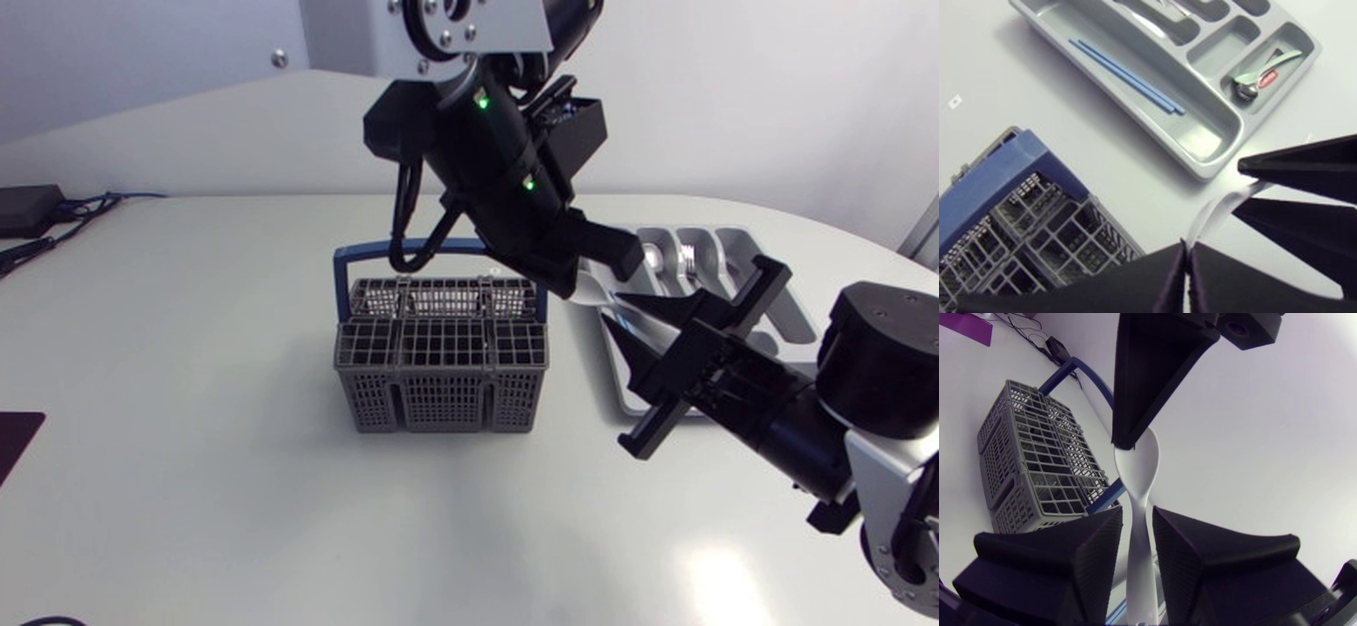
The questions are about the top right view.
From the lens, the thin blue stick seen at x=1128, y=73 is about 0.395 metres away.
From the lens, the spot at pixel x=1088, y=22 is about 0.426 metres away.
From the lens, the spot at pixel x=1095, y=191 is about 0.343 metres away.
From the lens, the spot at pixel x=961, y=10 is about 0.440 metres away.
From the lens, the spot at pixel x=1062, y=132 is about 0.366 metres away.
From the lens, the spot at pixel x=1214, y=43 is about 0.403 metres away.
